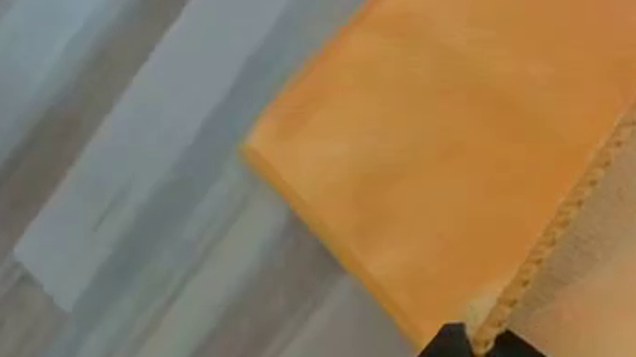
Operator: I need to know if pixel <98, 216> is closer than 60 centimeters to the camera.
Robot: Yes
Operator: How far is pixel <563, 186> from pixel <445, 15> (cm)?
Robot: 7.5 centimeters
Operator: Give me the depth of pixel <445, 15>. [cm]
Robot: 21.4 centimeters
Operator: How far is pixel <284, 39> from pixel <364, 276> (cm)?
Robot: 10.0 centimeters
Operator: Camera distance of pixel <205, 297> (cm)?
Robot: 22.8 centimeters
Operator: How far is pixel <364, 276> from where the picture was taken (cm)?
Robot: 20.2 centimeters
Operator: Can you see whether pixel <563, 186> or pixel <284, 39> is farther from the camera?
Robot: Pixel <284, 39>
